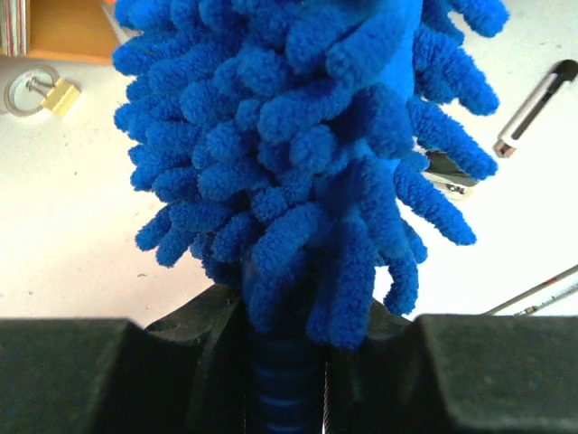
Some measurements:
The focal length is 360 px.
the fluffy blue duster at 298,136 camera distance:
6.9 centimeters
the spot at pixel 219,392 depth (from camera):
6.7 centimeters
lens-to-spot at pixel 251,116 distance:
7.5 centimeters
